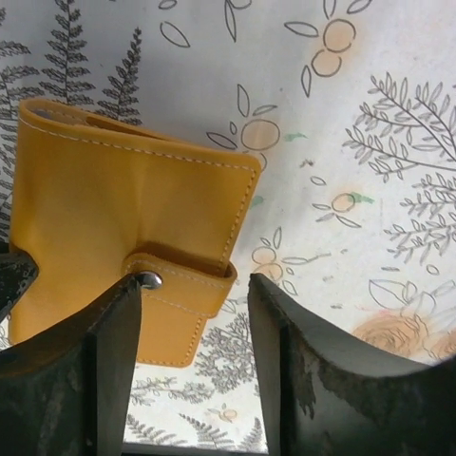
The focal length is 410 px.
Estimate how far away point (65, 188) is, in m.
0.128
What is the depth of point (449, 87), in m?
0.130
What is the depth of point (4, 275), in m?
0.139
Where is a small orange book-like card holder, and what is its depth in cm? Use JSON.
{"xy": [132, 199], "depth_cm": 13.0}
